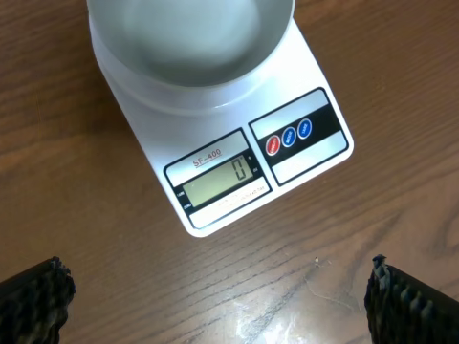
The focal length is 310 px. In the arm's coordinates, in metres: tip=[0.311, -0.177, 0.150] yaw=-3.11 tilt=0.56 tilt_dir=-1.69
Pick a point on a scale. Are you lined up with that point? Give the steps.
Scale: pixel (229, 182)
Spot straight below the gripper: (202, 233)
Gap right in the image ≈ 0.019 m
Gap up in the image ≈ 0.039 m
Image right, in the arm's axes = (cos(yaw), sin(yaw)) = (cos(-3.11), sin(-3.11)) = (-1.000, -0.032)
Image up, in the arm's axes = (-sin(yaw), cos(yaw)) = (0.032, -1.000)
Move = gap right × image right + gap up × image up = 0.019 × (-1.000, -0.032) + 0.039 × (0.032, -1.000) = (-0.018, -0.040) m
Goal = tip + move = (0.311, -0.177) + (-0.018, -0.040) = (0.293, -0.217) m
Length of the move = √((-0.018)² + (-0.040)²) = 0.044 m
Lined up (within 0.02 m)? 0.044 ≥ 0.02, so no
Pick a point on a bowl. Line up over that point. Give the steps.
Bowl: pixel (191, 43)
Spot straight below the gripper: (202, 233)
Gap right in the image ≈ -0.011 m
Gap up in the image ≈ 0.136 m
Image right, in the arm's axes = (cos(yaw), sin(yaw)) = (cos(-3.11), sin(-3.11)) = (-1.000, -0.032)
Image up, in the arm's axes = (-sin(yaw), cos(yaw)) = (0.032, -1.000)
Move = gap right × image right + gap up × image up = -0.011 × (-1.000, -0.032) + 0.136 × (0.032, -1.000) = (0.015, -0.136) m
Goal = tip + move = (0.311, -0.177) + (0.015, -0.136) = (0.326, -0.313) m
Length of the move = √(0.015² + (-0.136)²) = 0.137 m
Lined up before moving (within 0.02 m)? 0.137 ≥ 0.02, so no
